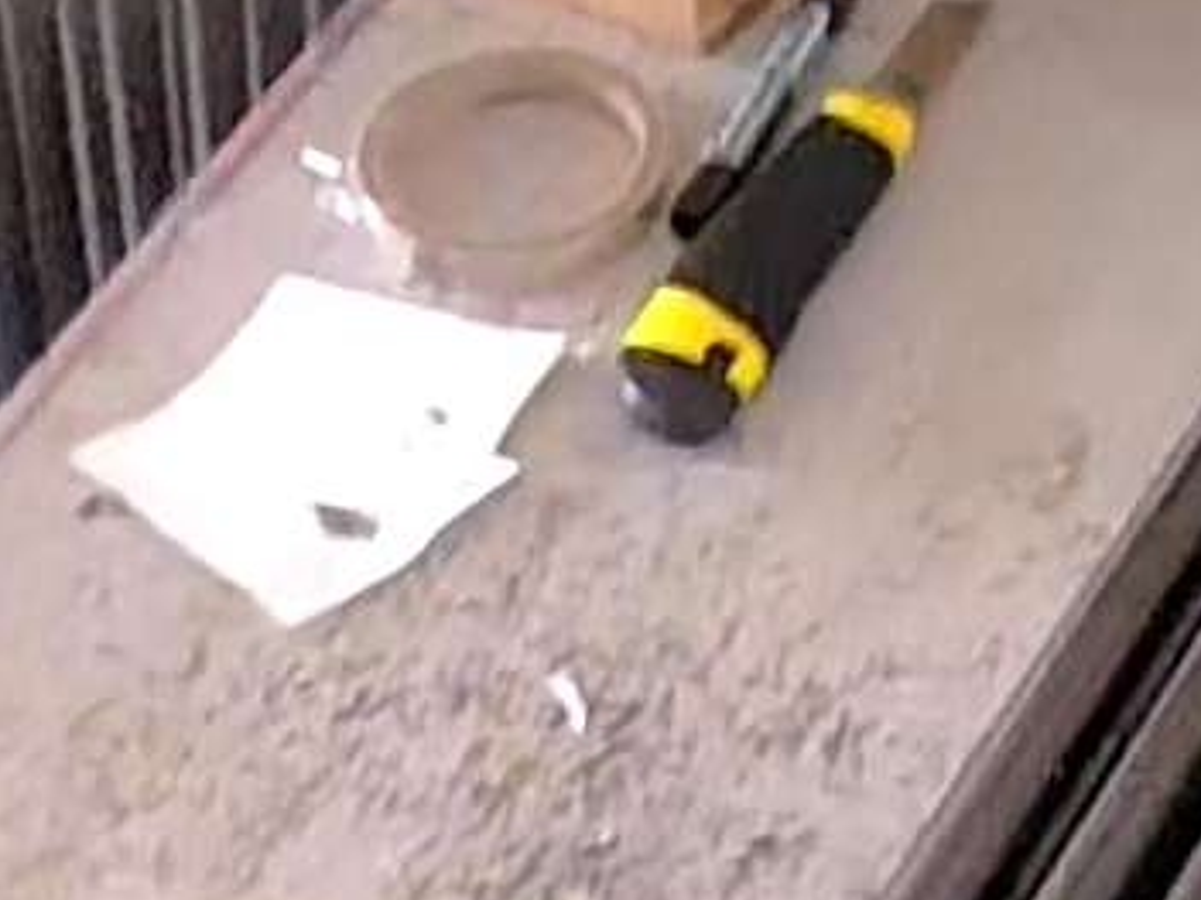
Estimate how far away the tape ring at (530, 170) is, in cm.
64.9
